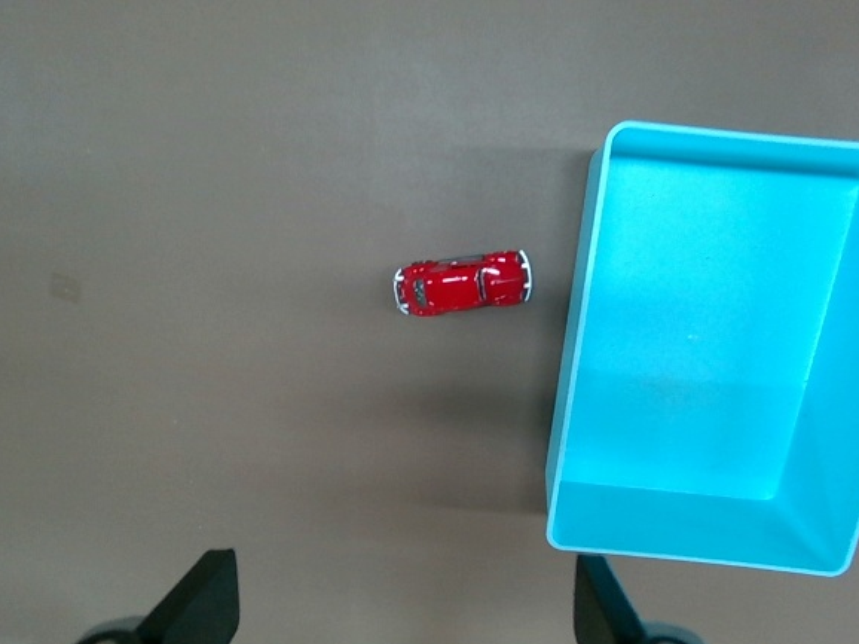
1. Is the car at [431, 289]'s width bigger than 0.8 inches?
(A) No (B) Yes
B
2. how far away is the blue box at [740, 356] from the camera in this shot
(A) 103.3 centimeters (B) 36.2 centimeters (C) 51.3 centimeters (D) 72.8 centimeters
C
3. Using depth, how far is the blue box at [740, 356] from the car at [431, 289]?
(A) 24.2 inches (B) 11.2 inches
B
